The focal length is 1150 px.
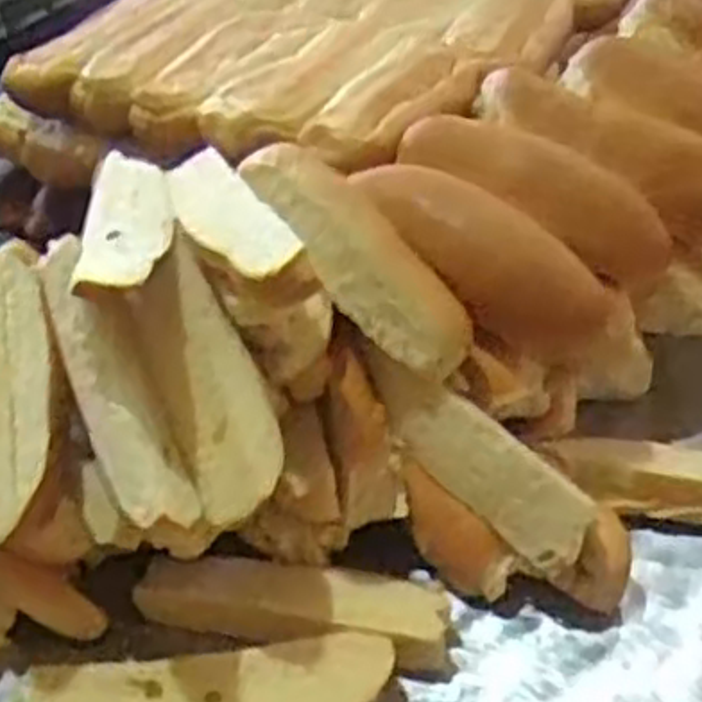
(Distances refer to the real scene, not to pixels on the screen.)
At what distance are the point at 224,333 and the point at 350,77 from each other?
20.9 cm

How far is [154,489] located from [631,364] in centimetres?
26.3

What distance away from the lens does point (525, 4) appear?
0.759m

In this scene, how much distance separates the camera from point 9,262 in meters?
0.557

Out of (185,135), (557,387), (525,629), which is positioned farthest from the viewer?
(185,135)

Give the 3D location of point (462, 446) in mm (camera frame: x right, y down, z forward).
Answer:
(52, 44, 541)

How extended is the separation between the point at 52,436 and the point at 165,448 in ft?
0.162

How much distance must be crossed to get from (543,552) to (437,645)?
0.206 ft

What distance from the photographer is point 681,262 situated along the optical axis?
0.613 m

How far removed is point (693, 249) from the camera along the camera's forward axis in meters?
0.614

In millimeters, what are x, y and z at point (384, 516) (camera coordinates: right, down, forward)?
(16, 78, 553)

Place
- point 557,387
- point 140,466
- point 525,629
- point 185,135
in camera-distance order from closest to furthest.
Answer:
point 140,466
point 525,629
point 557,387
point 185,135

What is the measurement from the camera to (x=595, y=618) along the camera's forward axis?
1.746 ft

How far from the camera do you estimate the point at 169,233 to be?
53.4 centimetres

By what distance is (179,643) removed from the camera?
0.552 metres

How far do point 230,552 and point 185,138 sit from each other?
0.252 metres

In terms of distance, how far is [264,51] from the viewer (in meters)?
0.691

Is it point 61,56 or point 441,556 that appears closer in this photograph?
point 441,556

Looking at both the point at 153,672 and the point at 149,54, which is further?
the point at 149,54

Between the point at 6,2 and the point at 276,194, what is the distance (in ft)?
7.600

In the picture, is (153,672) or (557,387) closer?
(153,672)

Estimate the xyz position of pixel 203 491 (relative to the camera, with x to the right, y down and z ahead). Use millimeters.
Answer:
(-63, 60, 497)

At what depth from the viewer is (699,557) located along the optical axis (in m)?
0.552
